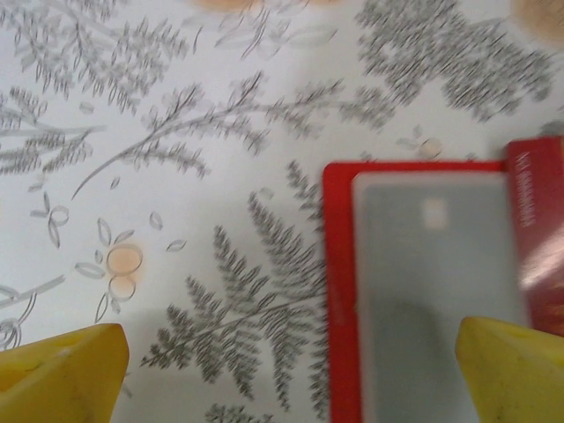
Straight-line range from the fingertips to the red credit card at (539, 239): 0.101 m.
Looking down the gripper's axis, the fingertips are behind the open card holder at (339, 292) by 0.031 m.
Measured left/right from the fingertips, the open card holder at (339, 292) sits 0.018 m to the right.
